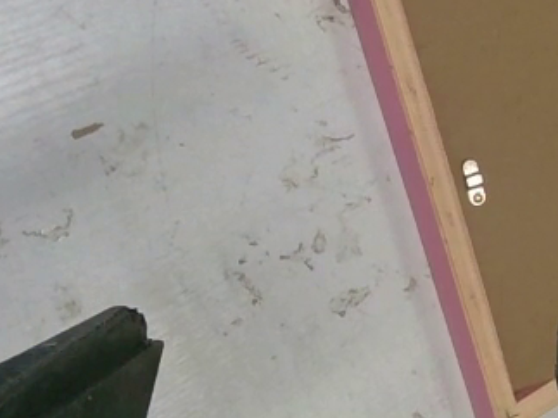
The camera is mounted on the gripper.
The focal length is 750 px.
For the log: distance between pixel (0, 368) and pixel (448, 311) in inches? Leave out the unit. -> 11.4
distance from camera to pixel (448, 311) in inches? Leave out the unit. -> 14.7
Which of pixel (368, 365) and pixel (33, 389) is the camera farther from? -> pixel (368, 365)
